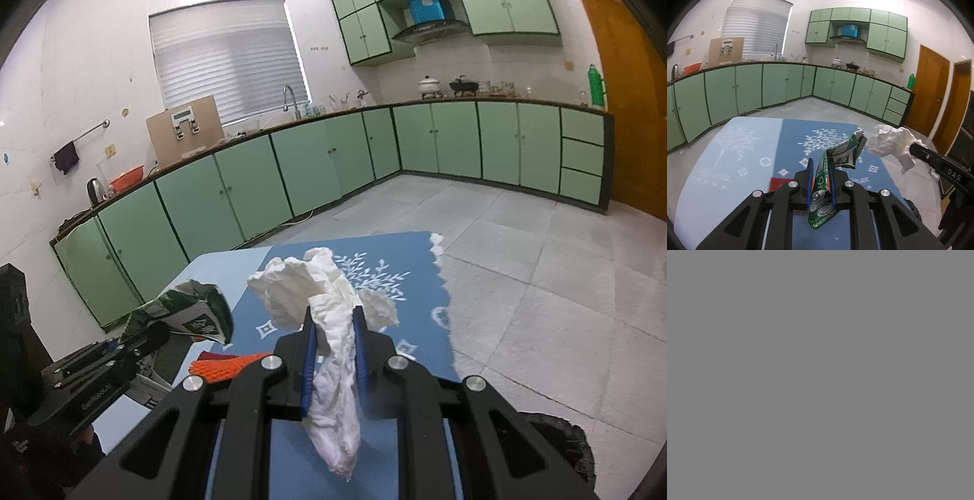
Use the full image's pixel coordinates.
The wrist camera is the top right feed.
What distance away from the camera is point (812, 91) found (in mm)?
2618

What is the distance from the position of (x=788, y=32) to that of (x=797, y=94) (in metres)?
1.49

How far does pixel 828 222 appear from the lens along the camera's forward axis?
165mm

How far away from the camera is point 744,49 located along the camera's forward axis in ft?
4.20

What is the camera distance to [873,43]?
160.1 cm

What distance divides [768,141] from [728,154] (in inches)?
5.40

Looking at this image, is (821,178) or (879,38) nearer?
(821,178)

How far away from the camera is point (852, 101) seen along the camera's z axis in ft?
7.36

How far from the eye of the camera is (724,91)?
101.7cm

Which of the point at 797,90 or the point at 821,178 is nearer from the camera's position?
the point at 821,178

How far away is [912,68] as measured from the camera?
166.8cm

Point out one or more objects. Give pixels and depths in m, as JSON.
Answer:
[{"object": "tissue", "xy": [889, 142], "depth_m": 0.159}, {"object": "crushed green carton", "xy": [840, 154], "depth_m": 0.121}, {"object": "table", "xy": [748, 154], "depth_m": 0.272}]

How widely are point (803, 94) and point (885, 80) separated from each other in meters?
1.84

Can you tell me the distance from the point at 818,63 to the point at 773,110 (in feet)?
6.34

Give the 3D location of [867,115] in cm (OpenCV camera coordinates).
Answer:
(91.1, -30.8, 217.2)

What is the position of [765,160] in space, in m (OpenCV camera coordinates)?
(-0.141, 0.075, 0.270)

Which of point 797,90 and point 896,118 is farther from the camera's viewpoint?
point 797,90

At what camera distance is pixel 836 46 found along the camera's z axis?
2.35 meters
